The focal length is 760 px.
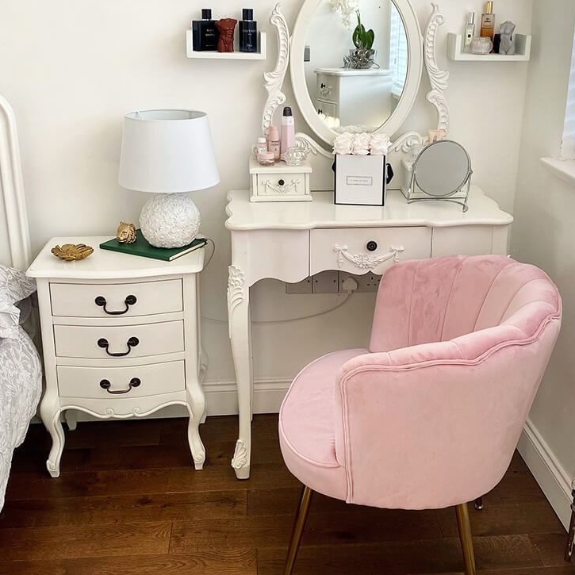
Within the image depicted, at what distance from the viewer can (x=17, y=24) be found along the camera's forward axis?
2290 mm

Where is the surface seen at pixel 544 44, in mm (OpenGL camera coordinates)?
(793, 751, -2284)

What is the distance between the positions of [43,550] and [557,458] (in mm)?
1493

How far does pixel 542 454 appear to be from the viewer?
2.36m

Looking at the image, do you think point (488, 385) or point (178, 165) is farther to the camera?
point (178, 165)

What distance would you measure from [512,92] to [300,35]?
731mm

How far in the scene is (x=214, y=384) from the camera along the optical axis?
2.75m

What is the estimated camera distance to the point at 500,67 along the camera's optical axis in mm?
2430

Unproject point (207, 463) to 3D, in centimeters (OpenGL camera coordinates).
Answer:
(-26, -57, -251)

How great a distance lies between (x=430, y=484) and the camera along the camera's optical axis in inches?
66.7

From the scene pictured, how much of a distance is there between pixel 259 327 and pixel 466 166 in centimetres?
93

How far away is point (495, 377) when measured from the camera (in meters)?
1.56

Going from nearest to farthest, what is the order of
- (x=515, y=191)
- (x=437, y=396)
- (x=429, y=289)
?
(x=437, y=396)
(x=429, y=289)
(x=515, y=191)

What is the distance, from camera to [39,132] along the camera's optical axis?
241 centimetres

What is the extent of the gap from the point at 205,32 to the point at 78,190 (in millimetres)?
660

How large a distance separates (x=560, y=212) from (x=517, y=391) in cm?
80

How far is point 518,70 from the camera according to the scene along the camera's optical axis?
7.99 ft

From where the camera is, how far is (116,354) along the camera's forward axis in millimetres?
2302

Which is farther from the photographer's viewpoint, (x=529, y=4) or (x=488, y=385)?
(x=529, y=4)

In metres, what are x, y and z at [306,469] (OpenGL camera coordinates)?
(0.04, -0.42, -1.76)

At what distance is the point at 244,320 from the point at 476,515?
0.89m

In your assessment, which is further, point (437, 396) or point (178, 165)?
point (178, 165)

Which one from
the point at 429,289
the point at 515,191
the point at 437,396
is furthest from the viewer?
the point at 515,191
